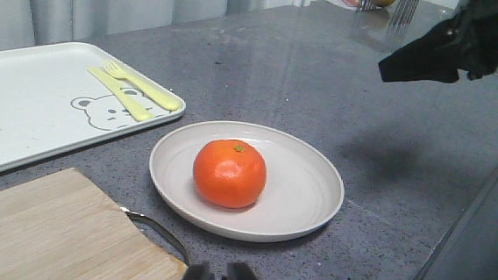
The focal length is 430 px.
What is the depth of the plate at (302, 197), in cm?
42.6
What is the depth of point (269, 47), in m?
0.851
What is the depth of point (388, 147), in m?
0.580
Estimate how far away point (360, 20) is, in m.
1.129
